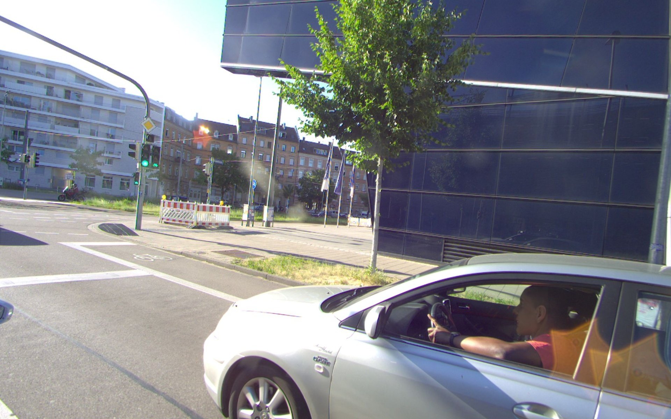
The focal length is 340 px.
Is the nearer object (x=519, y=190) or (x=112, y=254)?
(x=112, y=254)

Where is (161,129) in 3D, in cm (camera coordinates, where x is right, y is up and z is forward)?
(-3551, 1740, 6996)

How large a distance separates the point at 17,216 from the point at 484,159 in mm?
17074

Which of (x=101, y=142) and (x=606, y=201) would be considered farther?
(x=101, y=142)

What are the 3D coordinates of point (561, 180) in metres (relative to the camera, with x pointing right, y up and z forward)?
(6.20, 1.03, 9.54)

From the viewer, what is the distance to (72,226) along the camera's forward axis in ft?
39.8

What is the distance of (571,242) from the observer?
9.34 metres

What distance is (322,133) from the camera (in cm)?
716

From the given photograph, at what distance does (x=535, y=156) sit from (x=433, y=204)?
314 cm

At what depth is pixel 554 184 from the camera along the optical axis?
9.60 m

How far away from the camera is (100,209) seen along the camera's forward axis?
79.1 feet

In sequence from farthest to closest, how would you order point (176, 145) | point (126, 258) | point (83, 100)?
point (176, 145)
point (83, 100)
point (126, 258)

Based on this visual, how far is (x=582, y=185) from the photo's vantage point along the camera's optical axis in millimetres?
9253

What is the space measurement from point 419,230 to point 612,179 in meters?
5.27

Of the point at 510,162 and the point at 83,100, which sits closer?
the point at 510,162

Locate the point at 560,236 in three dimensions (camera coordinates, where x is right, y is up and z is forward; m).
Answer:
(6.14, -0.47, 9.49)

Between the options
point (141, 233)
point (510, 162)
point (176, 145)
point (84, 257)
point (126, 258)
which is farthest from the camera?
point (176, 145)

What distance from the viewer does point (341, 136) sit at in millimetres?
7048

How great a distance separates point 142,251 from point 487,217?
9.81m

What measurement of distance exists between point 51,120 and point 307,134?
7447 centimetres

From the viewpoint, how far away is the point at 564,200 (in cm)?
944

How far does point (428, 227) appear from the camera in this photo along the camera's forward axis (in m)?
11.4

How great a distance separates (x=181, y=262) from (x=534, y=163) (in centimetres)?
978
